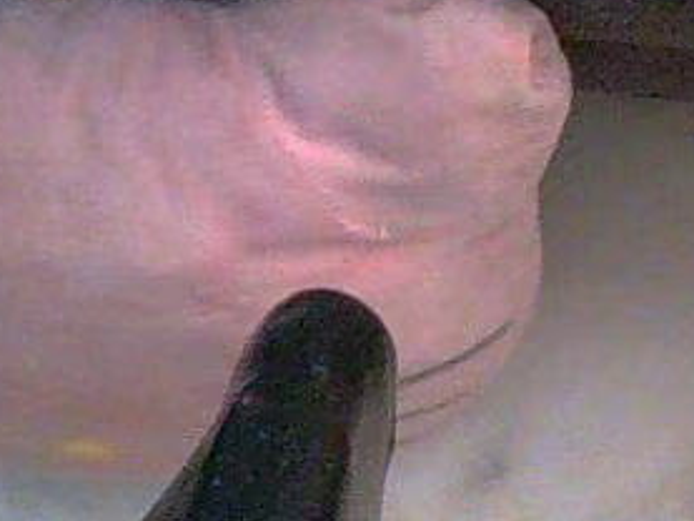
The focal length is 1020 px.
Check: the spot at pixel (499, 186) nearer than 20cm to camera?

No.

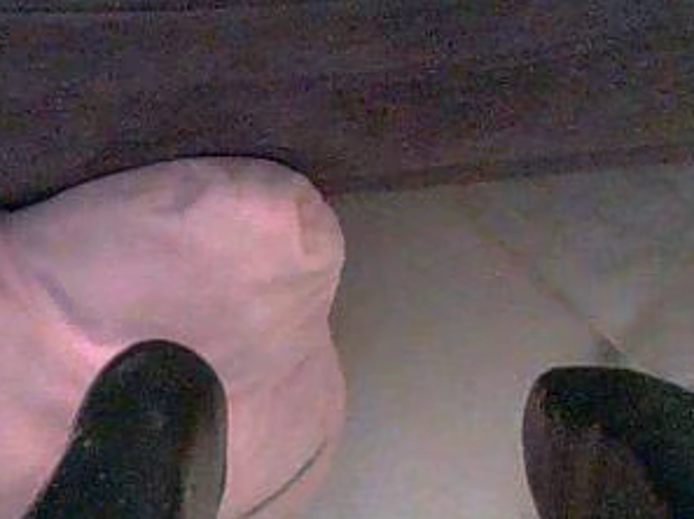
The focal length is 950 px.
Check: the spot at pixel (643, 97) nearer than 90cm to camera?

Yes.

